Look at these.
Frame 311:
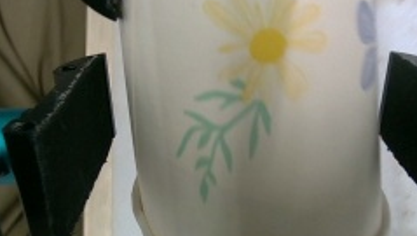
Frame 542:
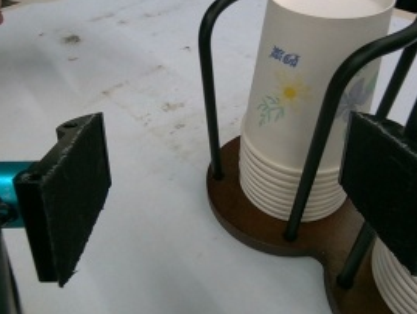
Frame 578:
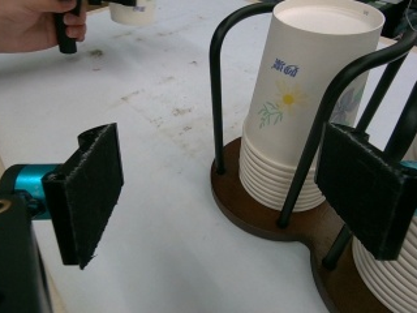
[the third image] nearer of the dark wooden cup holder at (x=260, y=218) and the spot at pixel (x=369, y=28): the spot at pixel (x=369, y=28)
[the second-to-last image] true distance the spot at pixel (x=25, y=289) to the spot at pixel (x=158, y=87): 8.5in
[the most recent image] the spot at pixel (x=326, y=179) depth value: 4.2in
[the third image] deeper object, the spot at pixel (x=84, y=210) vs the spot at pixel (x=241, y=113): the spot at pixel (x=241, y=113)
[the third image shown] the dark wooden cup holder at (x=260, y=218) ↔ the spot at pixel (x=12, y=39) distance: 14.2in
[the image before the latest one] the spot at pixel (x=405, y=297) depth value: 6.3in
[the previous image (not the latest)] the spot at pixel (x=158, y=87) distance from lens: 13.5in
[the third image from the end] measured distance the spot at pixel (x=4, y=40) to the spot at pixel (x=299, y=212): 11.2in
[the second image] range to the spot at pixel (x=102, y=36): 17.0in
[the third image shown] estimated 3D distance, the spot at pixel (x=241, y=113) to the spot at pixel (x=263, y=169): 5.3in
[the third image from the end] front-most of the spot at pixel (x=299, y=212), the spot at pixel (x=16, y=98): the spot at pixel (x=299, y=212)
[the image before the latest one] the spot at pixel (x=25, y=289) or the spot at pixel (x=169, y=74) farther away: the spot at pixel (x=169, y=74)
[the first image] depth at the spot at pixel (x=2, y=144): 3.1in
